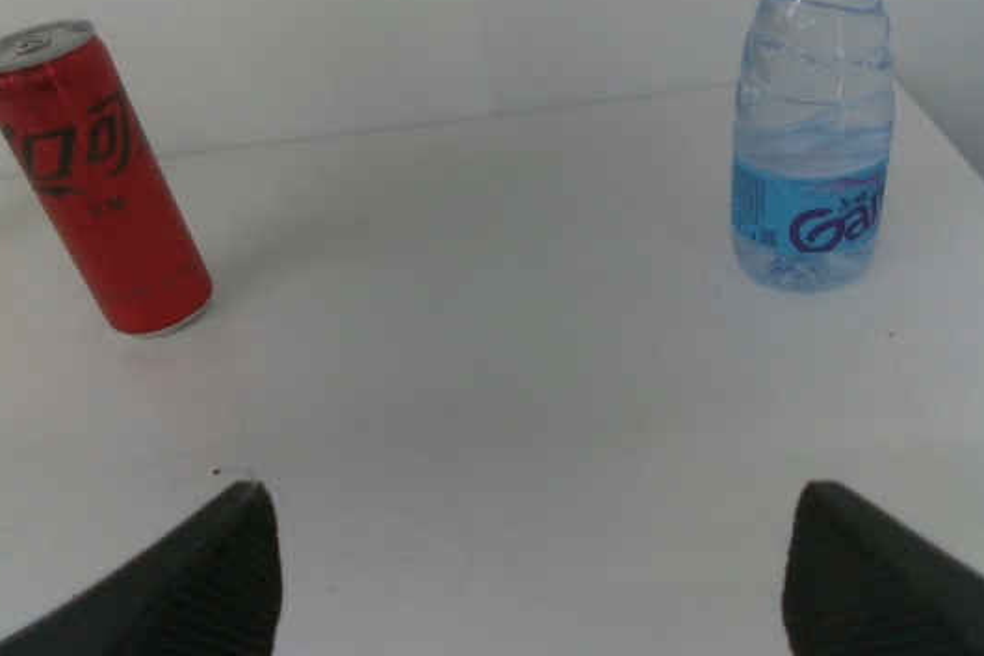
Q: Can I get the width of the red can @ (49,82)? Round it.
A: 5 cm.
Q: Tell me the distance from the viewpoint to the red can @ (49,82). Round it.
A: 35 cm.
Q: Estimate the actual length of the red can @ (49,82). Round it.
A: 15 cm.
